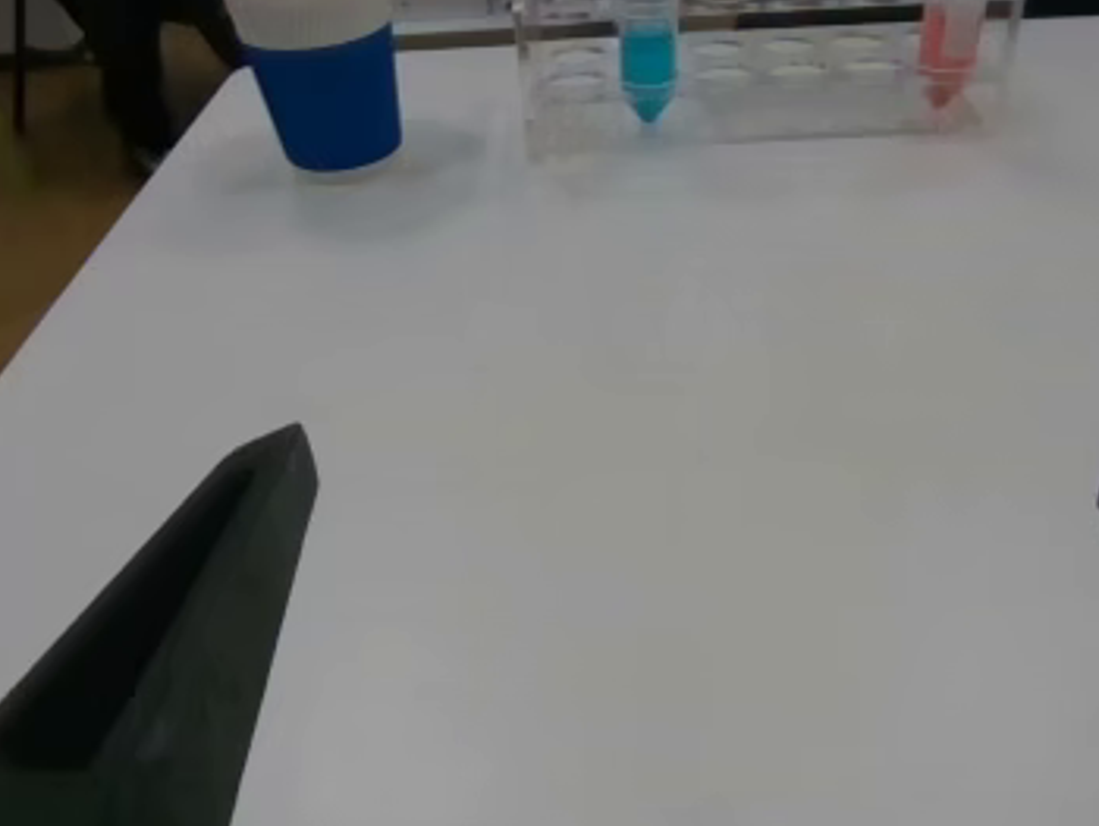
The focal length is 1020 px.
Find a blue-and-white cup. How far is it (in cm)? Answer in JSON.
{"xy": [318, 80], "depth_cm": 46.2}
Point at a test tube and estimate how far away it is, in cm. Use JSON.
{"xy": [648, 70], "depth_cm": 48.9}
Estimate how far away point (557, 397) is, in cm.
36.7
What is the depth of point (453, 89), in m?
0.585
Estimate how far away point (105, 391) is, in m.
0.383
